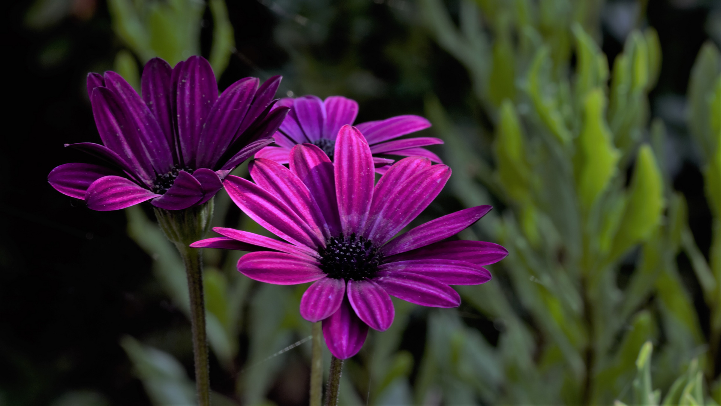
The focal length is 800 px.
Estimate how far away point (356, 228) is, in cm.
16.1
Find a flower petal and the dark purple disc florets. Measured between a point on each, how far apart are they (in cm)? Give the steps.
Flower petal: at (456, 252), depth ~ 14.8 cm
Dark purple disc florets: at (350, 257), depth ~ 15.7 cm
Offset in the image plane ~ 2.0 cm
Depth offset = 15.7 - 14.8 = 0.9 cm
Total distance = sqrt(offset in the image plane**2 + depth offset**2) = sqrt(2.0**2 + 0.9**2) = 2.2 cm
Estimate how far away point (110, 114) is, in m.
0.159
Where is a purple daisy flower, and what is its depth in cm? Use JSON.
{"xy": [353, 236], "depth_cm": 16.1}
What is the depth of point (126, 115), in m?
0.160
